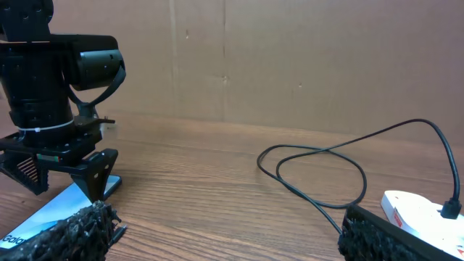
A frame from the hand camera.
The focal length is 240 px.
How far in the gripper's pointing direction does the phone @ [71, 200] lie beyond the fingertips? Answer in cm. 20.6 cm ahead.
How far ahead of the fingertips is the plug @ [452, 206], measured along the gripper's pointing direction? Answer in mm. Roughly 148 mm.
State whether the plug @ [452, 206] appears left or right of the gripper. Pretty sure it's right.
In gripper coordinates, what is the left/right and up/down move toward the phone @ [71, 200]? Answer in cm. The gripper should go 24.4 cm to the left and 17.6 cm down.
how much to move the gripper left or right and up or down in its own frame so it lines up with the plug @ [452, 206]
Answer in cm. The in-plane displacement from the gripper axis to the plug @ [452, 206] amounts to 26.7 cm to the right and 13.0 cm down.
